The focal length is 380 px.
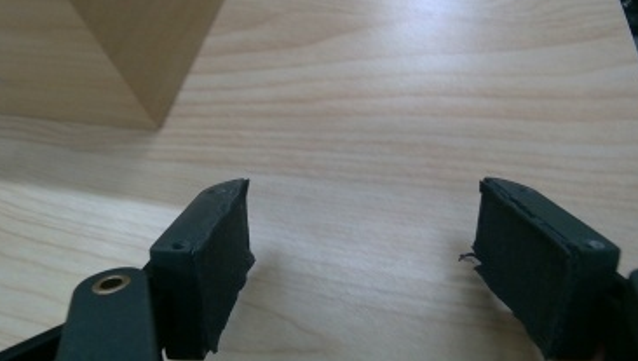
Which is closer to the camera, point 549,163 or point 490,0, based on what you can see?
point 549,163

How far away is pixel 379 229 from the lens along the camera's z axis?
4.52 inches

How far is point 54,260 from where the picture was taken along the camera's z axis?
0.118 meters

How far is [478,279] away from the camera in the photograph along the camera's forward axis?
0.105 m

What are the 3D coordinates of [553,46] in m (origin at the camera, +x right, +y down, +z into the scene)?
(0.095, -0.054, 0.149)

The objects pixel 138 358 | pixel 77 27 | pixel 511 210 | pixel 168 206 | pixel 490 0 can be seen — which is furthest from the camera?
pixel 490 0

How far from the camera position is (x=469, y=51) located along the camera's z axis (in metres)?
0.151

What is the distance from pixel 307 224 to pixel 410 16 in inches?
4.20

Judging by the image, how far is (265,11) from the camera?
0.174 m

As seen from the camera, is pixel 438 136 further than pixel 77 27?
Yes

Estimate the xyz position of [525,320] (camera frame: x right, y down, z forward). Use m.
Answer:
(0.040, 0.027, 0.072)

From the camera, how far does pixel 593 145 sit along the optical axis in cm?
12.4

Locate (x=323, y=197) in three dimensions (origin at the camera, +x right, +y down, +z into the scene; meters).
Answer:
(0.002, 0.006, 0.122)

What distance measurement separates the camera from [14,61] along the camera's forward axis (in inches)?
4.81

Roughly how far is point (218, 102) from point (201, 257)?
9.4 cm

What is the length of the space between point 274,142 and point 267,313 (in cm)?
5.9

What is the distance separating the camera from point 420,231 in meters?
0.114

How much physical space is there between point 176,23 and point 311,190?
0.085m

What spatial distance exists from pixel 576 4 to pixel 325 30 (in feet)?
0.362

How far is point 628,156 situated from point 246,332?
0.132m

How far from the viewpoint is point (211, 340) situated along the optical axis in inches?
2.74

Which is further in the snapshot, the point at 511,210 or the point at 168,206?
the point at 168,206

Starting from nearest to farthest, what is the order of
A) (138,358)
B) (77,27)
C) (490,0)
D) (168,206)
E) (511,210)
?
(138,358) → (511,210) → (77,27) → (168,206) → (490,0)
